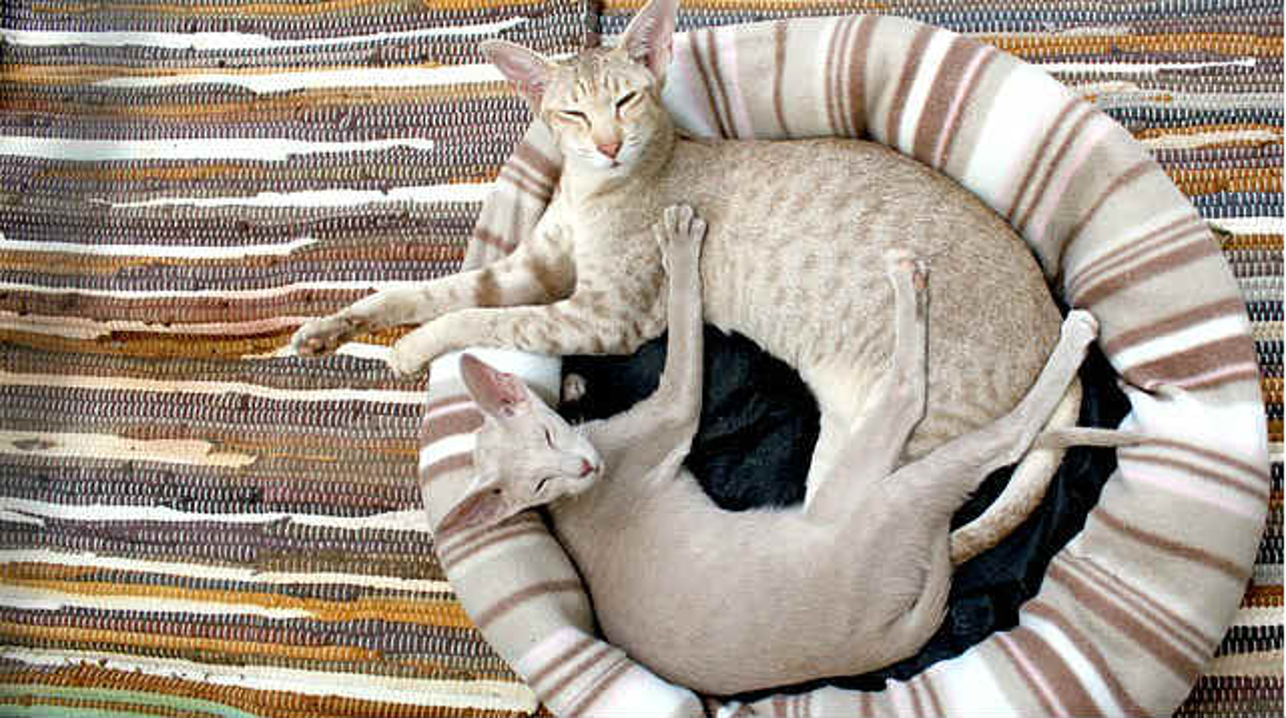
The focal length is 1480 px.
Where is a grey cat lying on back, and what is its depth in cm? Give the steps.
Position in the image: (751, 558)
Opposite edges: (438, 528), (1118, 438)
Apparent size = √((1118 − 438)² + (528 − 438)²) = 686 px
Physical size ≈ 49.0 cm
Distance from the camera = focal length × physical size ÷ apparent size = 1480 × 49.0 ÷ 686 = 105.7 cm
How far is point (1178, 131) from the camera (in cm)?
118.9
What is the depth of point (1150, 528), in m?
1.053
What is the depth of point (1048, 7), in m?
1.225
